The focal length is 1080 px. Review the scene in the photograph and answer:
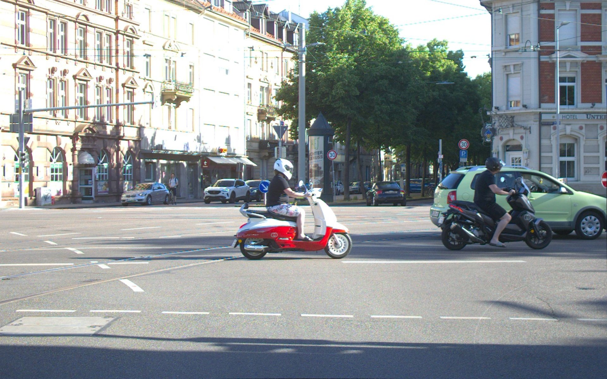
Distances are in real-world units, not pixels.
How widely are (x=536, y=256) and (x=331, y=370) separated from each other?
11.0 metres

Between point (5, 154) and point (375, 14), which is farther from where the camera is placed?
point (375, 14)

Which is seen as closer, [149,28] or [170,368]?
[170,368]

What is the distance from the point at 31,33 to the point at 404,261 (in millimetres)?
48856

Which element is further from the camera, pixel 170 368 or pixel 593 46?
pixel 593 46

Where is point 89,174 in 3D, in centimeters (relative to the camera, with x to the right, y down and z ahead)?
(-1362, -74, 6956)

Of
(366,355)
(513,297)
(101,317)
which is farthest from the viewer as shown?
(513,297)

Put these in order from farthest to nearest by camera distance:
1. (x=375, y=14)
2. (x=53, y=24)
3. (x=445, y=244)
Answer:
(x=375, y=14)
(x=53, y=24)
(x=445, y=244)

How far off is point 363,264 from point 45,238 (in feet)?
28.7

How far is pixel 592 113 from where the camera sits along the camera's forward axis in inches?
2257

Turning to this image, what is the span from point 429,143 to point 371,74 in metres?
11.7

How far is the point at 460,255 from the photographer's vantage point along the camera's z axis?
18578 millimetres

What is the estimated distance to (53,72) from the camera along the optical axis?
63869 millimetres

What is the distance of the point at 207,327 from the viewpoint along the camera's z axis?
992cm

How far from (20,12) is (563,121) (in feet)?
99.6

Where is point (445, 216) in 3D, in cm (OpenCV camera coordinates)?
(255, 54, 1917)

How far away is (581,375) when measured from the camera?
8105 mm

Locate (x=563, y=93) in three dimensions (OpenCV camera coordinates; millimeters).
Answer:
(13921, -4863, 57518)

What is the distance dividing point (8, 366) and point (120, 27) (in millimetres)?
66285

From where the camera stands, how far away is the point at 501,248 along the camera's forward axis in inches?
785

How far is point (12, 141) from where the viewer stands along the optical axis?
59368 mm

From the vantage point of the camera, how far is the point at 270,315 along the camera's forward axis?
10863 mm

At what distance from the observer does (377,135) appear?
7641cm
